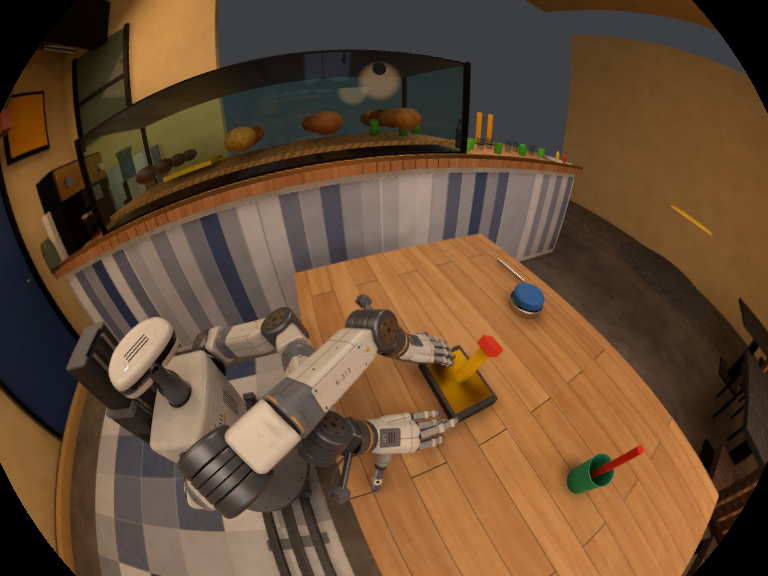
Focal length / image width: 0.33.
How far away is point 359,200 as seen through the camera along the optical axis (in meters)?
1.437

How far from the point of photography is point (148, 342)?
12.43 inches

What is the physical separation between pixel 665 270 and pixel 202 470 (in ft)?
8.722

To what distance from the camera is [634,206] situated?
293.7cm

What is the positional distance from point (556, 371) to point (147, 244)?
1997 mm

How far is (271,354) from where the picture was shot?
1.567m

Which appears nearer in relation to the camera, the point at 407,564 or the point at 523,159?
the point at 407,564

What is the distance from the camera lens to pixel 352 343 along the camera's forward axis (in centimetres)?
35.4

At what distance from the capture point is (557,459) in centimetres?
38.3

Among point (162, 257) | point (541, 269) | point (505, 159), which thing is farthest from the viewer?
point (541, 269)

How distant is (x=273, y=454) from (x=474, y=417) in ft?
1.459

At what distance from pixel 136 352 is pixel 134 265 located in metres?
1.368

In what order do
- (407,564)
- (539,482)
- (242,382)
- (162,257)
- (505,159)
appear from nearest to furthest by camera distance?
(407,564) < (539,482) < (162,257) < (242,382) < (505,159)

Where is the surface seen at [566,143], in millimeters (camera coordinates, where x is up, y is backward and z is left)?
(3177, -3930, -4013)

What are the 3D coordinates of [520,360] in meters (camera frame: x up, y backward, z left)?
(-0.200, -0.612, -0.376)

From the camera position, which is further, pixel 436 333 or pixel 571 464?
pixel 436 333

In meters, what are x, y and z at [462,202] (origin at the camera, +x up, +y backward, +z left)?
(0.618, -1.706, -0.567)

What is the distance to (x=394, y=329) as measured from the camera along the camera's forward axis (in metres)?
0.423

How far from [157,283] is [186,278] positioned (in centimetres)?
23.5

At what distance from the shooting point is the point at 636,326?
156.9 cm

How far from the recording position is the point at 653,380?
1.113 m

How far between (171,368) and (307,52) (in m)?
1.461

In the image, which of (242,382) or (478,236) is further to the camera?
(242,382)
